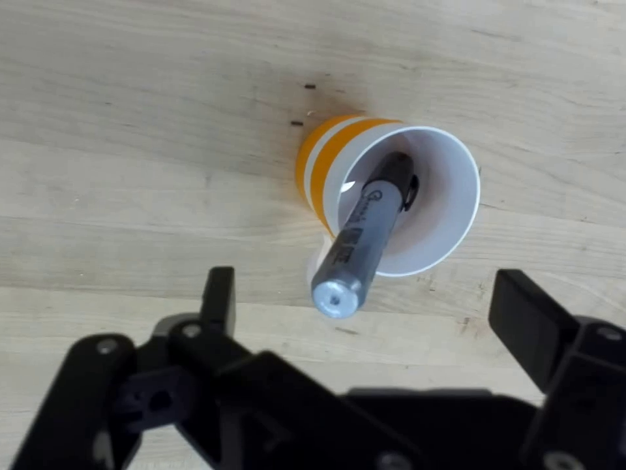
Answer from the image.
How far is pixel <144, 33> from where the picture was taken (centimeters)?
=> 24.0 cm
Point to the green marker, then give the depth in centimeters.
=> I can't tell, because I don't see any green marker.
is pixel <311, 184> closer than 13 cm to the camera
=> nope
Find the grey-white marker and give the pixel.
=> <361, 235>
